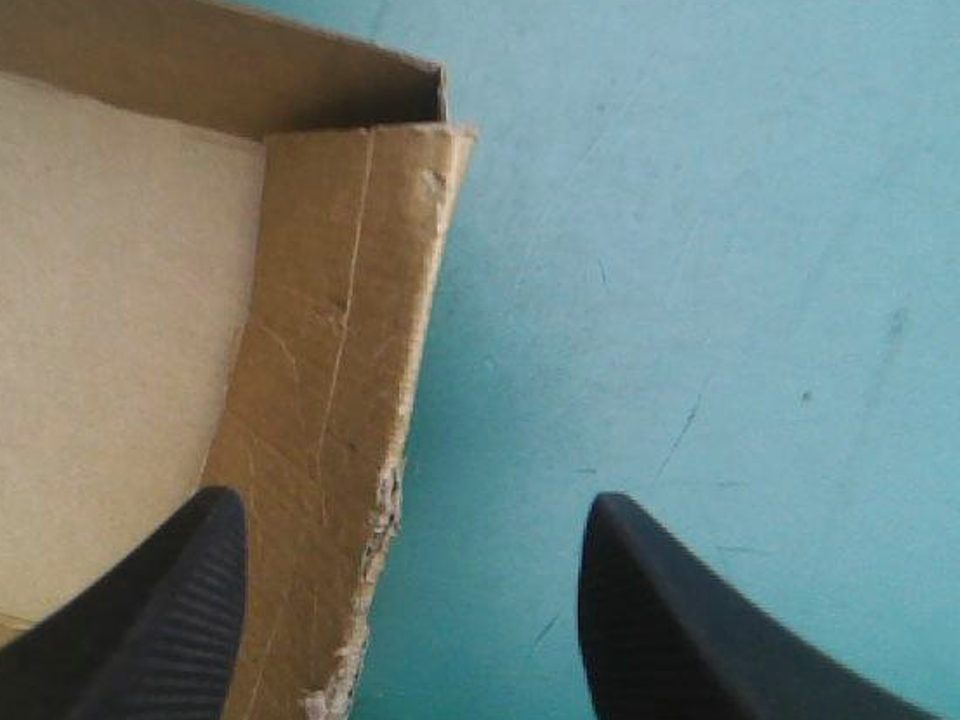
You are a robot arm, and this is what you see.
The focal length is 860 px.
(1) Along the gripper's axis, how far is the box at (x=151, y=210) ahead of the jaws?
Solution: 16.8 cm
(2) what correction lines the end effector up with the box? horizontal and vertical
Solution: Left: 8.2 cm, up: 1.0 cm
